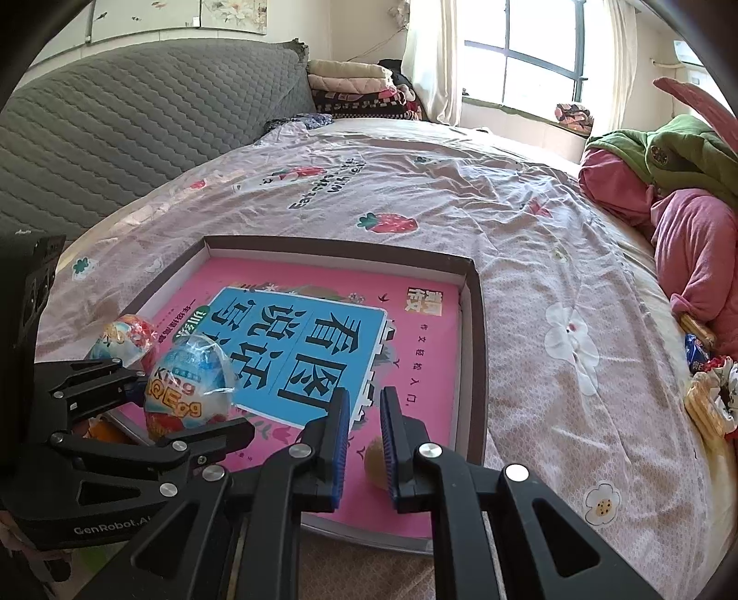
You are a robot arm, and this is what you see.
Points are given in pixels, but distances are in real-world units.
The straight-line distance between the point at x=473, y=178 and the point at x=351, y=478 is 0.54 meters.
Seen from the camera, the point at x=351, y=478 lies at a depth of 0.14 meters.
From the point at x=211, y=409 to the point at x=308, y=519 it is 0.08 meters.
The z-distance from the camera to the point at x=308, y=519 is 0.12 meters.
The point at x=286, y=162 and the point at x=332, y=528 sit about 0.67 meters from each other.
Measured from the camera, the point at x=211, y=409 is 0.12 meters away.
